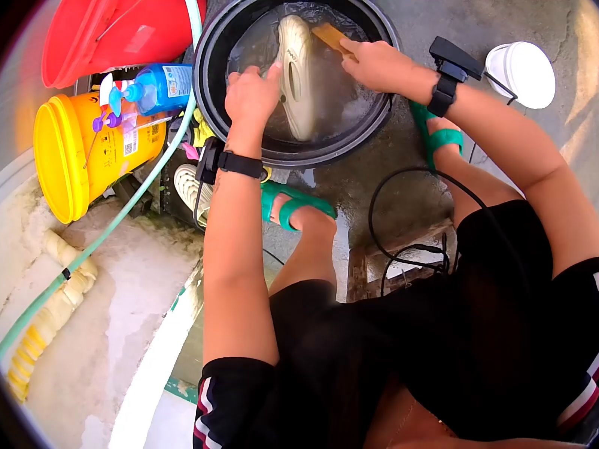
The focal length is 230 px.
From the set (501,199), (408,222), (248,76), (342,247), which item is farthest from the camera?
(342,247)

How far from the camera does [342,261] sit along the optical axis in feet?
2.631

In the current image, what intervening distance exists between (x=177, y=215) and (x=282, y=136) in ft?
1.735

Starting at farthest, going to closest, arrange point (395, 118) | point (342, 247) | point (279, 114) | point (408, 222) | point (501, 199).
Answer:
point (342, 247)
point (408, 222)
point (395, 118)
point (279, 114)
point (501, 199)

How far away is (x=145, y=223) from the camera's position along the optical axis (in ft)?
2.325

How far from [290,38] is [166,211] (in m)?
0.737

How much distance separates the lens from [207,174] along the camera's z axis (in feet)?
1.018

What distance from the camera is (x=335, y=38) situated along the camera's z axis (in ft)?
1.020

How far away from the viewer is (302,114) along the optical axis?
408 millimetres

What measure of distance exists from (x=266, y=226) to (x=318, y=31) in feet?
1.922

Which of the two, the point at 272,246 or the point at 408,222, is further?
the point at 272,246

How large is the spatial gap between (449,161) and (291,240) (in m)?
0.538

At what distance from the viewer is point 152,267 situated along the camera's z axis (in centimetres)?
57.2

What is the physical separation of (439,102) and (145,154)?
71.4cm

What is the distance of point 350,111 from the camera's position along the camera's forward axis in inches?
16.11

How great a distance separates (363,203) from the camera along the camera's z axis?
2.146 feet

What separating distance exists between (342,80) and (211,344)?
0.491 metres

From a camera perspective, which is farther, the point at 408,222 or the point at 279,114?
the point at 408,222

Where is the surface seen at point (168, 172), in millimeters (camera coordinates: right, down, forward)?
(-465, -180, 703)

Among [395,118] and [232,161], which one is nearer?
[232,161]

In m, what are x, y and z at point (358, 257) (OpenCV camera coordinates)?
(0.184, 0.106, 0.705)

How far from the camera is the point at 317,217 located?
60.2 centimetres

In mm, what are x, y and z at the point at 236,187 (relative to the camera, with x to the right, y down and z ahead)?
(-79, -47, 281)
